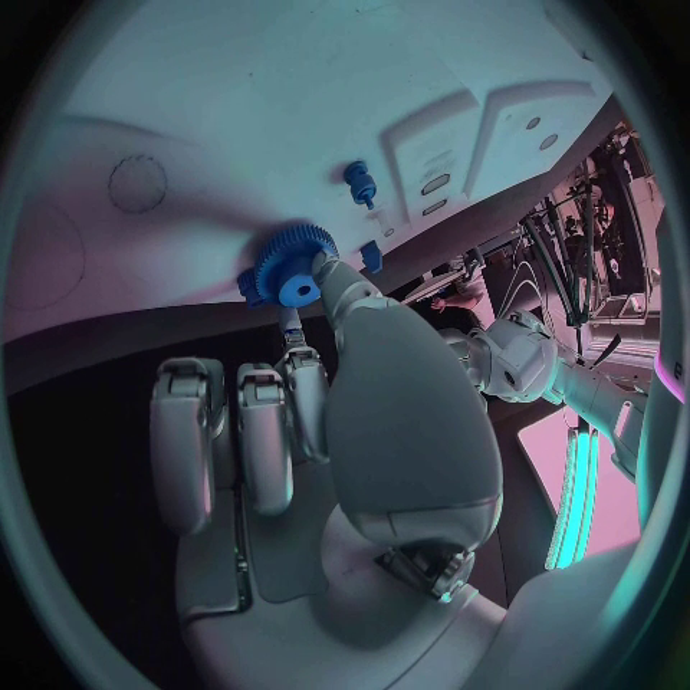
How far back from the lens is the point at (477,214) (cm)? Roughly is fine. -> roughly 23 centimeters
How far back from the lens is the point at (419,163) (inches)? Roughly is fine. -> roughly 4 inches
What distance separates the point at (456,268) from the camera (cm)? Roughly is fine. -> roughly 137 centimeters
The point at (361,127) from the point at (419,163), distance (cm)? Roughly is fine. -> roughly 4 centimeters
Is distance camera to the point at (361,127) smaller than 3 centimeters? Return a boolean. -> false
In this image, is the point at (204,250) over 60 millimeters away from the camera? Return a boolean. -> true
